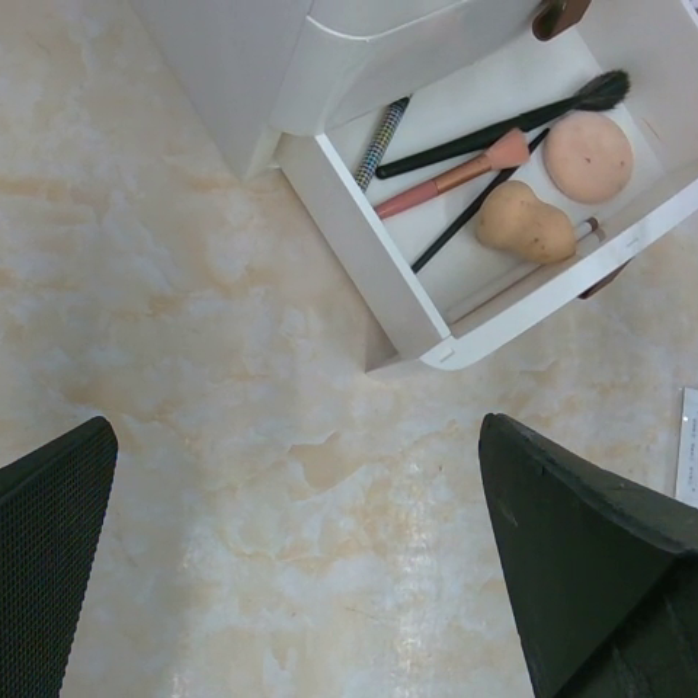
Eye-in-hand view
Sweeping your eyes across from the left edge, would the peach puff be seen after or before the midpoint?
Answer: After
Splitting the photo into two halves along a vertical line through the gripper, is the peach sponge missing from the left or right part?
Answer: Left
Suppose a robot drags the peach sponge a little to the left. Relative to the image, is that away from the centre or toward the centre?
Answer: Toward the centre
Suppose the frame were flipped horizontally; would the pink brush near (455, 169) then be rightward of the peach puff?
Answer: Yes
